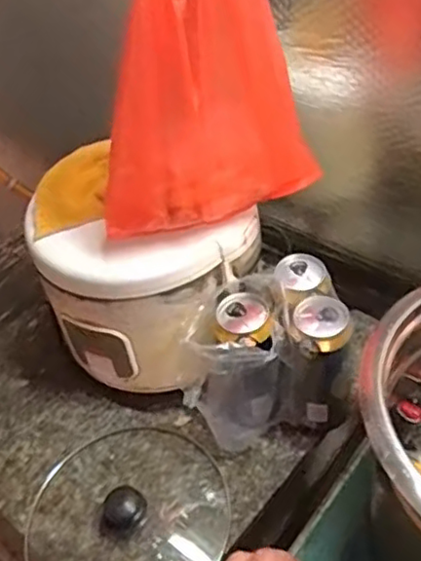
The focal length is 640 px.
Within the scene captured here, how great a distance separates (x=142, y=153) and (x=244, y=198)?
116 mm

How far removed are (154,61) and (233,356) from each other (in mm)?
303

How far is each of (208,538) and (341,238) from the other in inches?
16.89

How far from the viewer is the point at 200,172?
58.7cm

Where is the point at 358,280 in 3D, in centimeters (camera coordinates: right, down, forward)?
(21.7, -0.1, 93.5)

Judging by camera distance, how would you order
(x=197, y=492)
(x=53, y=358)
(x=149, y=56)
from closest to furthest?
(x=149, y=56) → (x=197, y=492) → (x=53, y=358)

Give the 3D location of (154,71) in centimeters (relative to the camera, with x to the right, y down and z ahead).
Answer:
(-4.5, -16.9, 50.7)

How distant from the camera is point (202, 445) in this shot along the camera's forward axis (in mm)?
763

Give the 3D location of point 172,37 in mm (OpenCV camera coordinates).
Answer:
(-30, -191, 491)

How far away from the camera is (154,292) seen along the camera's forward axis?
2.179 ft

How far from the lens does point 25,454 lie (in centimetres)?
78.7

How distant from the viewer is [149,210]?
23.57 inches

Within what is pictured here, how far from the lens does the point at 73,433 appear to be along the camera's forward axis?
31.44 inches

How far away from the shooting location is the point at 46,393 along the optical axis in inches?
32.90

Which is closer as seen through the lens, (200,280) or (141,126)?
(141,126)

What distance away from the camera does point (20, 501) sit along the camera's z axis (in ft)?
2.436

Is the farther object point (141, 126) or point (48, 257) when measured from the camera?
point (48, 257)

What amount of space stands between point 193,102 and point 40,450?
47.4cm

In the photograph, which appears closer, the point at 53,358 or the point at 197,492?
the point at 197,492

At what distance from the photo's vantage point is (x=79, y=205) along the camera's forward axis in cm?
69.7

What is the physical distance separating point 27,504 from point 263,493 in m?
0.264

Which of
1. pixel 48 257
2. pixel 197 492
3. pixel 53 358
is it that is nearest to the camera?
pixel 48 257

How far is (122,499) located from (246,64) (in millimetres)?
451
